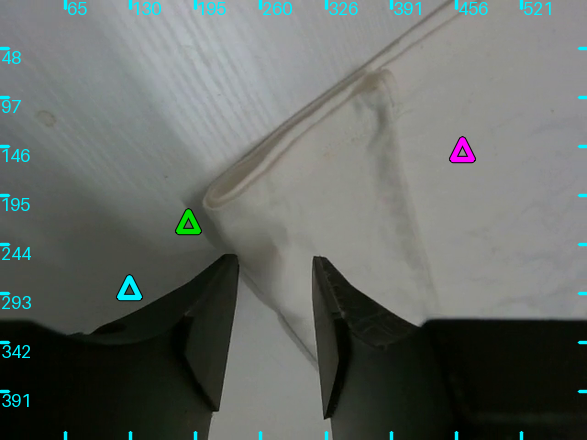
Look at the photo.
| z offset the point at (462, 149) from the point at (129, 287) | 8.2 cm |
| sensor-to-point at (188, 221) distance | 14.5 cm |
